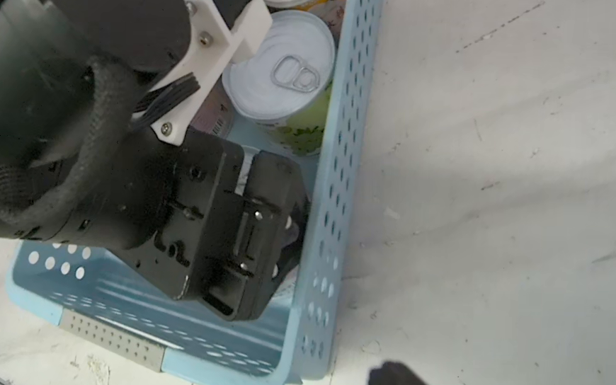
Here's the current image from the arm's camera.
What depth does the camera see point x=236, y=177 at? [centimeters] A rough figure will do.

20cm.

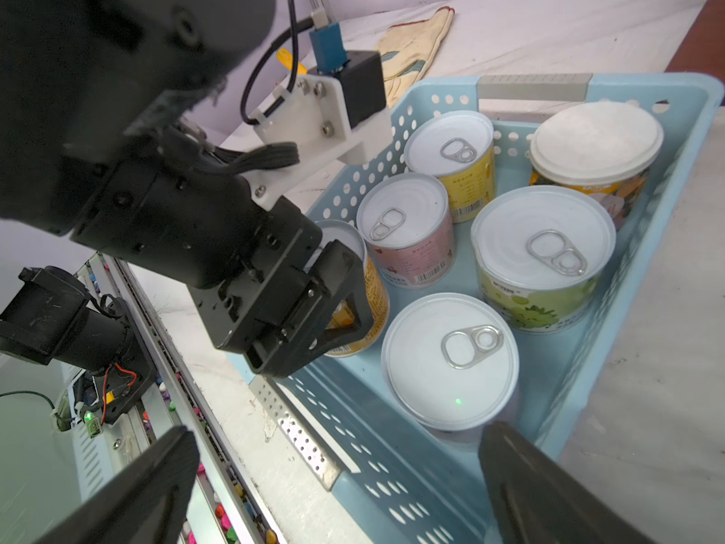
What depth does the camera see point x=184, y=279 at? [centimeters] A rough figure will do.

13cm.

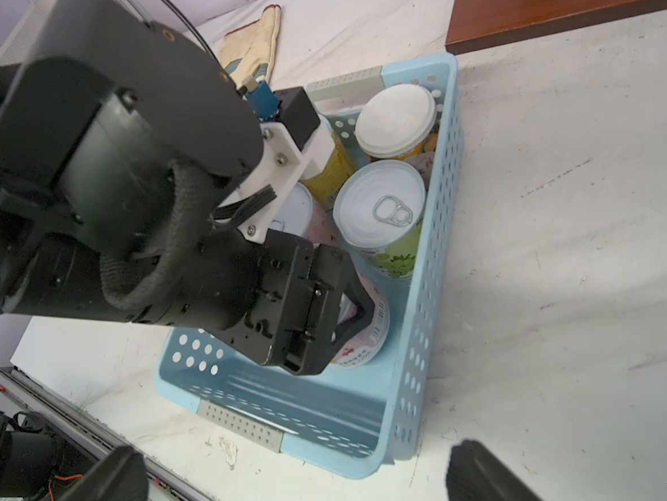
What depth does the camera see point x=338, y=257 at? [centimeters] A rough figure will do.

21cm.

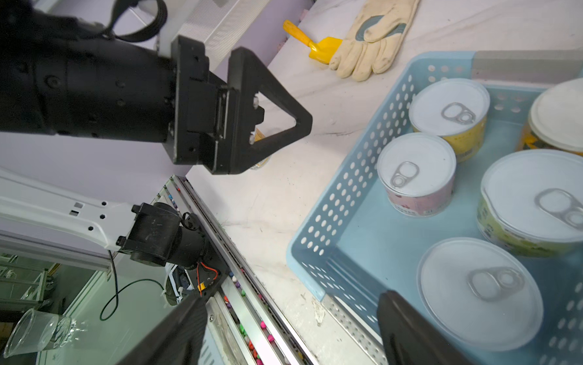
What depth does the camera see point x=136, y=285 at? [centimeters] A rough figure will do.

52cm.

